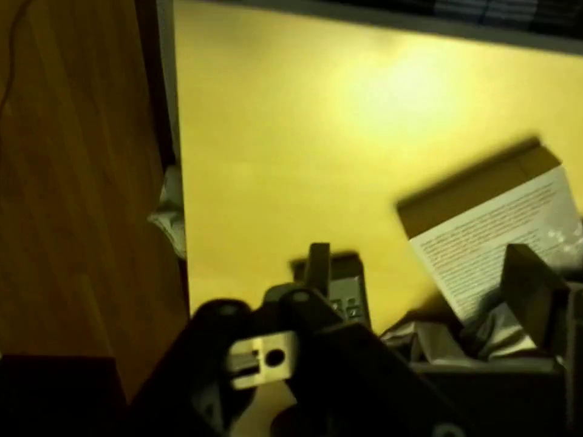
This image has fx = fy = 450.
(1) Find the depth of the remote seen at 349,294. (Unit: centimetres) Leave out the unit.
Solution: 32.5
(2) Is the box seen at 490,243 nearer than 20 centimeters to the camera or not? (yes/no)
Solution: No
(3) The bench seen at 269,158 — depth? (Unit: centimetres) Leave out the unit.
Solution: 28.7
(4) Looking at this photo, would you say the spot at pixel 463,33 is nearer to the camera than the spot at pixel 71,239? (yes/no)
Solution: Yes
